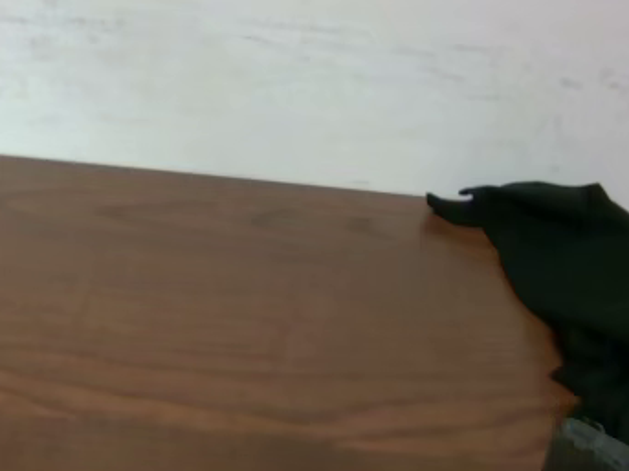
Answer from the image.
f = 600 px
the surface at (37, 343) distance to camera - 35.3 centimeters
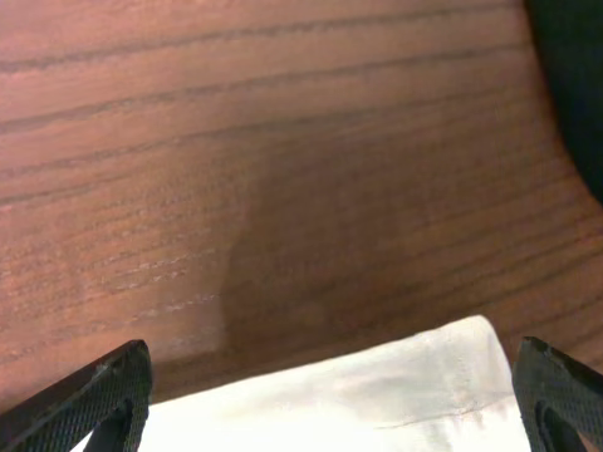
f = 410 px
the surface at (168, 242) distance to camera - 13.7 centimeters
